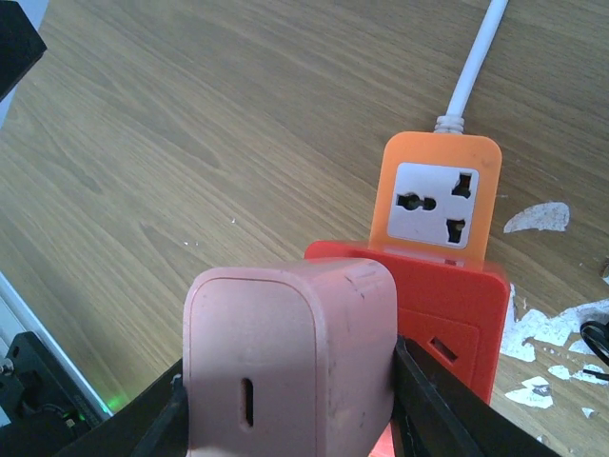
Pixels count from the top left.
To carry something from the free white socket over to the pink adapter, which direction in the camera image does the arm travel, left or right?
left
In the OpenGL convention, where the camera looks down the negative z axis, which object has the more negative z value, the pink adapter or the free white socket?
the free white socket
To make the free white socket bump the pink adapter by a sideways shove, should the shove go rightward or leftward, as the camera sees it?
leftward
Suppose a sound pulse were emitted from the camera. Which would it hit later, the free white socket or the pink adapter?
the free white socket
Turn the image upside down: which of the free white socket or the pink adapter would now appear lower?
the free white socket
